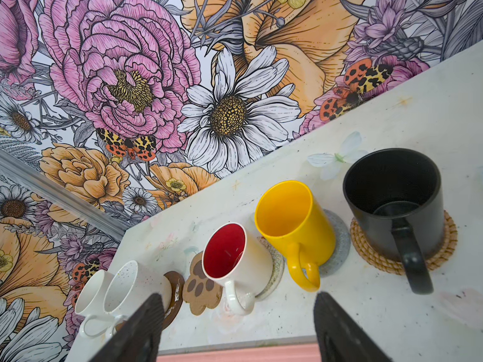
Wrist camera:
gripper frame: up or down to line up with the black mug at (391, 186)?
For pointing at the black mug at (391, 186), the required vertical shift in the tool frame is down.
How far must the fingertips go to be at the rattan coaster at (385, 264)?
About 24.4 cm from the rattan coaster at (385, 264).
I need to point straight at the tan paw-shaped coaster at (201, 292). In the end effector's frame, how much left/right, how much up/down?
Move 6.7 cm to the left and 26.7 cm down.
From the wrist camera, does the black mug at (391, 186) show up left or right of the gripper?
Right, judging by the image.
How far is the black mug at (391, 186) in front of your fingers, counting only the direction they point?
About 16.5 cm along the axis.
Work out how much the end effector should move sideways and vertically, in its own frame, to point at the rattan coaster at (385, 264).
The alignment correction needed for the rattan coaster at (385, 264) in the gripper frame is 17.9 cm to the right and 11.0 cm down.
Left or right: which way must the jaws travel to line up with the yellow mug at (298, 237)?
The yellow mug at (298, 237)? right.
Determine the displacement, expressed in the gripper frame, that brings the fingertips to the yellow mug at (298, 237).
The fingertips will meet the yellow mug at (298, 237) after a gripper-frame move of 7.2 cm to the right, 7.5 cm down and 13.0 cm forward.
